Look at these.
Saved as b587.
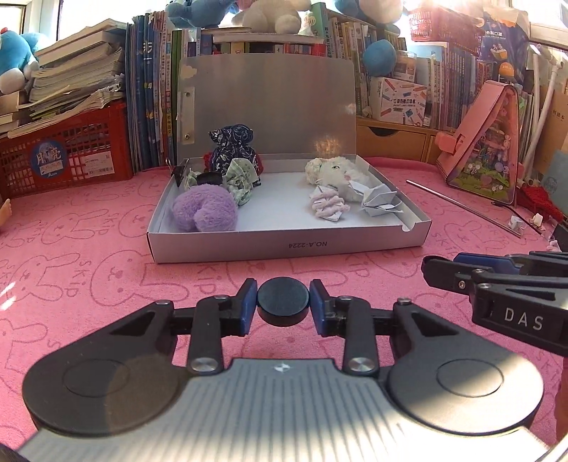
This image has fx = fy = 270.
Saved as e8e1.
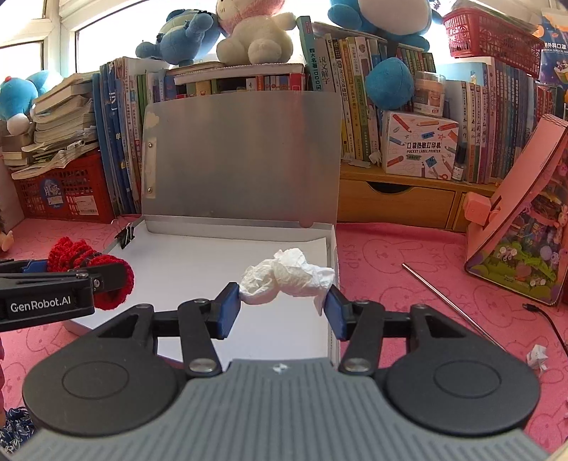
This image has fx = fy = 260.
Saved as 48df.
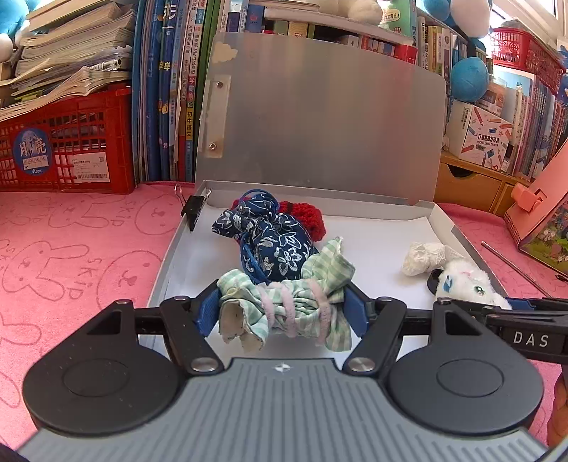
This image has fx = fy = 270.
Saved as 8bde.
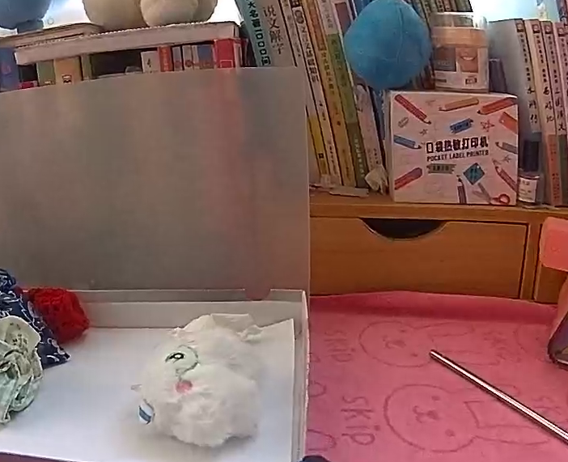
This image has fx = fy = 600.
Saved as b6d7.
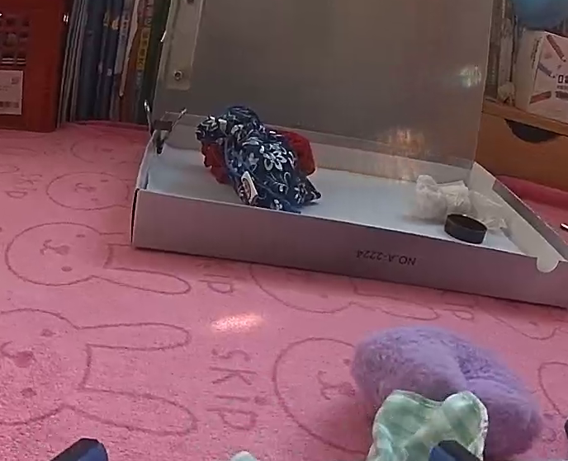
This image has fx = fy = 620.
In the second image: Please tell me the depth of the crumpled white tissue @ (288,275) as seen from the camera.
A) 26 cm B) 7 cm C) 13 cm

C

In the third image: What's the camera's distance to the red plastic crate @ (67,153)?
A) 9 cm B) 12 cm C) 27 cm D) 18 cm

C

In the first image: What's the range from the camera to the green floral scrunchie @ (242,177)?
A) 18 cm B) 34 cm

B

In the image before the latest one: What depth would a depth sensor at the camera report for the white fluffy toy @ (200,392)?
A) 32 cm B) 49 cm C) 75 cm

A

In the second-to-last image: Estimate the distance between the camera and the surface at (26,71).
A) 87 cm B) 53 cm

B

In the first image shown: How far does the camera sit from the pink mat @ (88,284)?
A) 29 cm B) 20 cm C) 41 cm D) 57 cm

B

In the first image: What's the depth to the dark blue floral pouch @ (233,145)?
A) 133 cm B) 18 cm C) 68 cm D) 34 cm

D

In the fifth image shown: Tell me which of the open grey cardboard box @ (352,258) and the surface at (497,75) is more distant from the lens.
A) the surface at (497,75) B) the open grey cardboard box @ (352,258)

A

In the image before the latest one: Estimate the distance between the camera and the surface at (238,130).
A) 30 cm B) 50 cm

B

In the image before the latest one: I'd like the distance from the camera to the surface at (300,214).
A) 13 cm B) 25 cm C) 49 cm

C

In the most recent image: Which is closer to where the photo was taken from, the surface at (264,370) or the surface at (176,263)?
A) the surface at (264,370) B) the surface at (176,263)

A

